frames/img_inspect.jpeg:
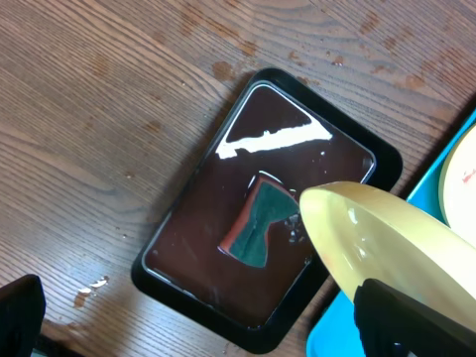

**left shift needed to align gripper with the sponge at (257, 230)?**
No

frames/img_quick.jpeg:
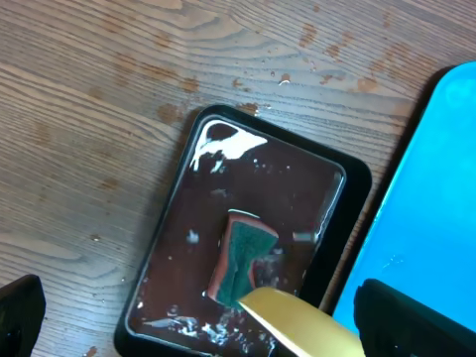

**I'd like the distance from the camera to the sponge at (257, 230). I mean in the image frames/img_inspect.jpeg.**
372 mm

